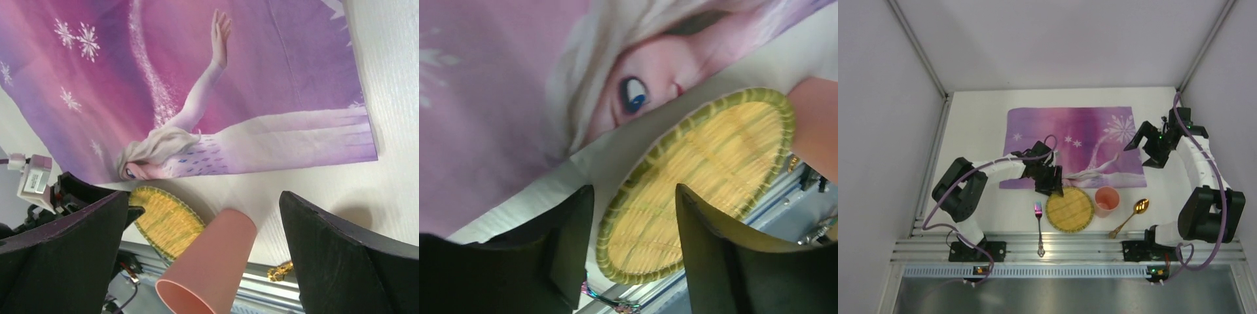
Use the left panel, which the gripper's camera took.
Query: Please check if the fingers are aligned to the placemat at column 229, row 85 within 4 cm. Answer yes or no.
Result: Yes.
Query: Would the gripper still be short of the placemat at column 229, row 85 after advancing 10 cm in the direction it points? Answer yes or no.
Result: Yes.
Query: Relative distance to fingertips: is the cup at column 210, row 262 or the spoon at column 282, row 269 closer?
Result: cup
